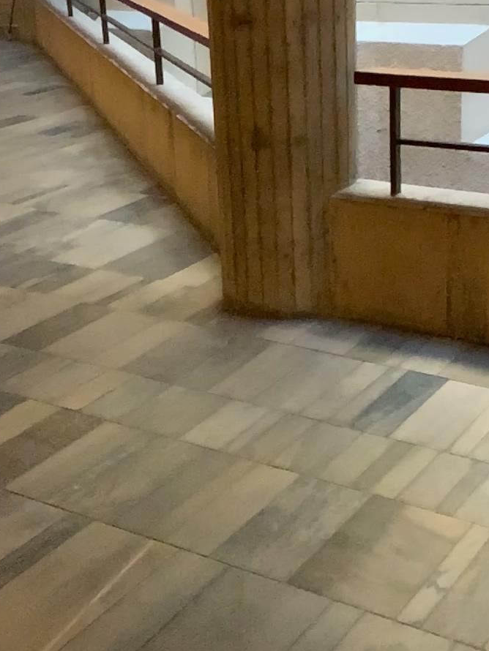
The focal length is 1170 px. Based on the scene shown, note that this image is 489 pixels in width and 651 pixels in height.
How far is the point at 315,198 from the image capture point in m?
4.18

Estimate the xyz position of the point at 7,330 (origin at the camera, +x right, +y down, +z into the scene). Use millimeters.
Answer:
(-874, 15, 4361)

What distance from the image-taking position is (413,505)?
3095 millimetres

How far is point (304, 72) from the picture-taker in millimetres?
3997

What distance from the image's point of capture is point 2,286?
4.79 meters

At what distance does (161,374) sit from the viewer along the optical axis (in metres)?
3.94

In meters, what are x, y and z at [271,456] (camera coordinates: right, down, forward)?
(0.08, 0.37, 3.39)

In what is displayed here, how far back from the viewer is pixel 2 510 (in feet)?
10.4

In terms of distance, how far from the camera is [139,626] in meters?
2.68

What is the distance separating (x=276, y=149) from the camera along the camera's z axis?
162 inches

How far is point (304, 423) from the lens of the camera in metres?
3.57

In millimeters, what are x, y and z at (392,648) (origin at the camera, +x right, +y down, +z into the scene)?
(317, 687, 2561)
